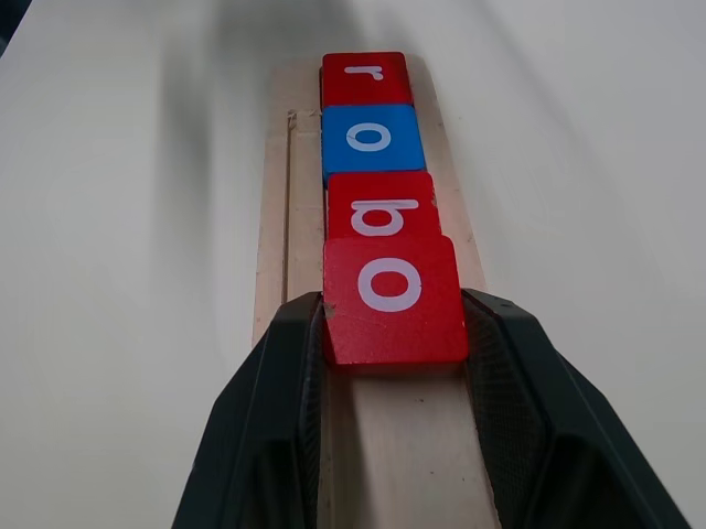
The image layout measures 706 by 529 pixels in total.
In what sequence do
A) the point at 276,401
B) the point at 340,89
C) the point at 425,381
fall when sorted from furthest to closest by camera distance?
the point at 340,89 > the point at 425,381 > the point at 276,401

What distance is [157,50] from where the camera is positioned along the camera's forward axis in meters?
0.186

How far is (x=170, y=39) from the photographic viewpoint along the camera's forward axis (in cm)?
19.0

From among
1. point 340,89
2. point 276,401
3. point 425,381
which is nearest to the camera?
point 276,401

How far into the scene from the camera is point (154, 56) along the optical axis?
0.184 metres

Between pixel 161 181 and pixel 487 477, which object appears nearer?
pixel 487 477

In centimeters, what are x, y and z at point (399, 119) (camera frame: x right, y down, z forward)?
(1.6, -4.3, 12.8)

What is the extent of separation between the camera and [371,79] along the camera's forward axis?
13.8 centimetres

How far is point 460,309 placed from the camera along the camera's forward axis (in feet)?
0.294

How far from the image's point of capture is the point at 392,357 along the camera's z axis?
0.084 meters

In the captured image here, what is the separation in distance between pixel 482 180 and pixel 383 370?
8.3cm

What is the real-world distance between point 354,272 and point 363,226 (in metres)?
0.017

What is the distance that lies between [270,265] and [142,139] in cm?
8.2

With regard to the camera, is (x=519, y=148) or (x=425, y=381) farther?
(x=519, y=148)

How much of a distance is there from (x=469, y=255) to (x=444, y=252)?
26mm

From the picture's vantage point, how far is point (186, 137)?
0.157 m

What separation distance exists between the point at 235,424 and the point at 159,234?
0.295 ft

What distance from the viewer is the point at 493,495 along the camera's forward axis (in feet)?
0.267

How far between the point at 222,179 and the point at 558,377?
118 millimetres

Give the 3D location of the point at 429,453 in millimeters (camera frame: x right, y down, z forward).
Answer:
(17, 39, 88)

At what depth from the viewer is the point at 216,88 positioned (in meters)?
0.172

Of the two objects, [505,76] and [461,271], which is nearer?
[461,271]

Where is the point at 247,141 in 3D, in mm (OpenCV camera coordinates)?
(-36, -44, 155)
